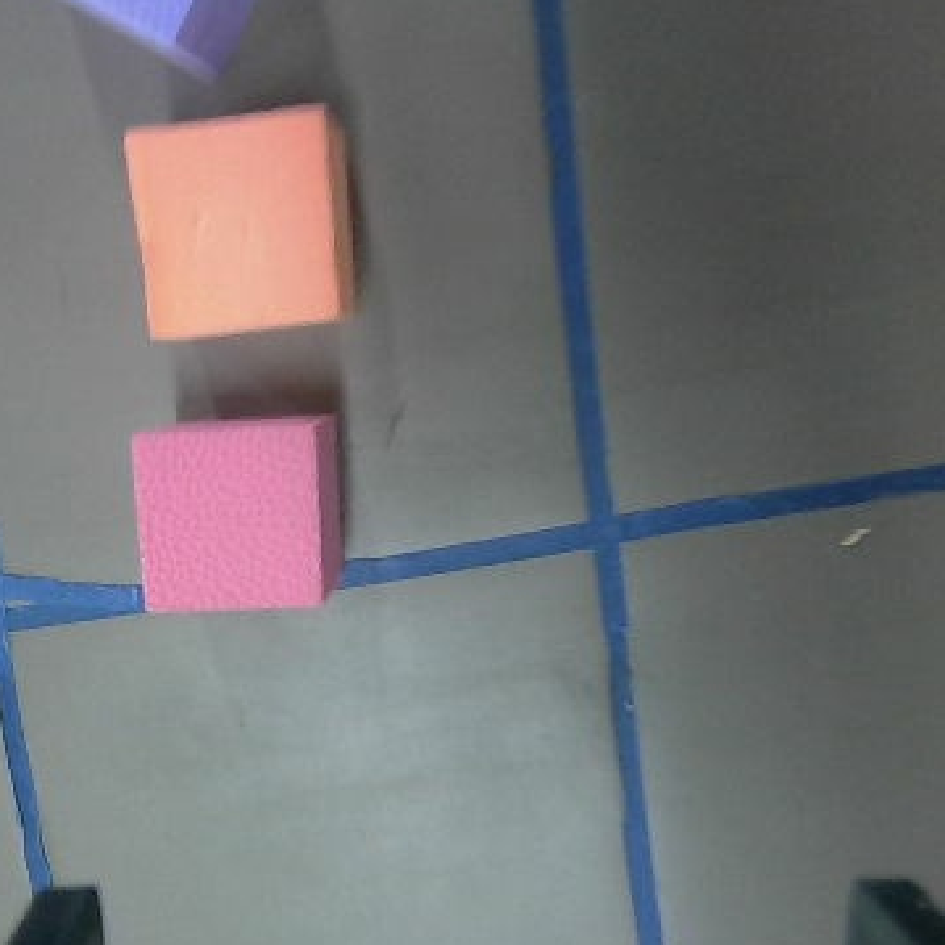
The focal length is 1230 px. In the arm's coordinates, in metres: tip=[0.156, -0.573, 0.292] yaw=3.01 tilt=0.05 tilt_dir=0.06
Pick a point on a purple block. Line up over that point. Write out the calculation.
Purple block: pixel (188, 14)
Spot straight below the gripper: (479, 527)
Error right in the picture ~ -0.084 m
Error up in the picture ~ 0.161 m
Picture right, in the arm's axes = (cos(yaw), sin(yaw)) = (cos(3.01), sin(3.01)) = (-0.991, 0.131)
Picture up, in the arm's axes = (-sin(yaw), cos(yaw)) = (-0.131, -0.991)
Move = error right * picture right + error up * picture up = -0.084 * (-0.991, 0.131) + 0.161 * (-0.131, -0.991) = (0.062, -0.171) m
New position = tip + move = (0.156, -0.573) + (0.062, -0.171) = (0.218, -0.744) m
Length of the move = sqrt(0.062**2 + (-0.171)**2) = 0.182 m
Lined up before the move (within 0.02 m)? 0.182 >= 0.02, so no
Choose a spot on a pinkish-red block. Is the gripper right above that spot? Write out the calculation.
Pinkish-red block: pixel (240, 514)
Spot straight below the gripper: (479, 527)
Error right in the picture ~ -0.076 m
Error up in the picture ~ 0.014 m
Picture right, in the arm's axes = (cos(yaw), sin(yaw)) = (cos(3.01), sin(3.01)) = (-0.991, 0.131)
Picture up, in the arm's axes = (-sin(yaw), cos(yaw)) = (-0.131, -0.991)
Move = error right * picture right + error up * picture up = -0.076 * (-0.991, 0.131) + 0.014 * (-0.131, -0.991) = (0.073, -0.024) m
New position = tip + move = (0.156, -0.573) + (0.073, -0.024) = (0.229, -0.597) m
Length of the move = sqrt(0.073**2 + (-0.024)**2) = 0.077 m
Lined up (within 0.02 m)? 0.077 >= 0.02, so no
